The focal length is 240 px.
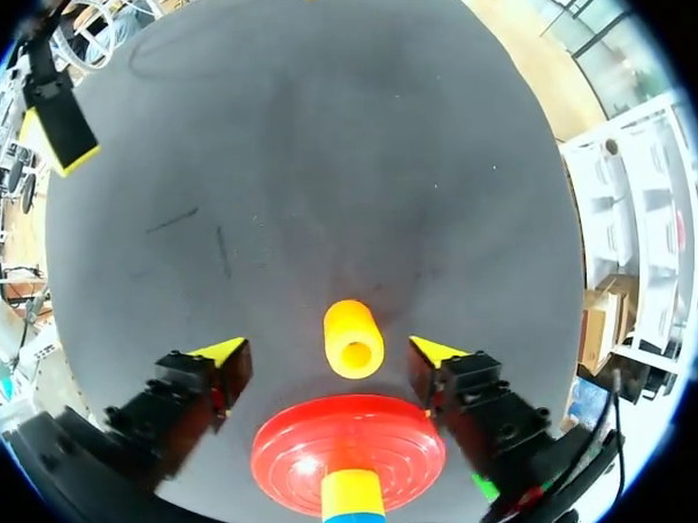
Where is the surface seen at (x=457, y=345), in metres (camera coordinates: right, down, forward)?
(0.077, 0.060, 0.152)

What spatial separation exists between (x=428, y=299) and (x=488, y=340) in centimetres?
6.3

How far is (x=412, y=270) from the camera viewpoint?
0.486ft

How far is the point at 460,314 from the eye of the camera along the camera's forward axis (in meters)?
0.151

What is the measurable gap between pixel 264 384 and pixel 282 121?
184mm

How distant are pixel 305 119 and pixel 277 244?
0.086 metres

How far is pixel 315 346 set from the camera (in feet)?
0.485

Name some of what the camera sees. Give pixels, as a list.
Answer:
- untouched orange cylinder (353, 334)

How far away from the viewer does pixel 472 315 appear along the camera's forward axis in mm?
151

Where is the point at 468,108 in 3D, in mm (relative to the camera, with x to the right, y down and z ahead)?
(95, -118, 144)

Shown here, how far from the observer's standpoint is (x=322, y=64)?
0.454 feet

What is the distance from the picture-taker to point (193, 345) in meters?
0.145

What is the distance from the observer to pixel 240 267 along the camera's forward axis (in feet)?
0.472

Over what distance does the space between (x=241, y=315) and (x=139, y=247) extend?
0.107 metres

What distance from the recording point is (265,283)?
0.145 m
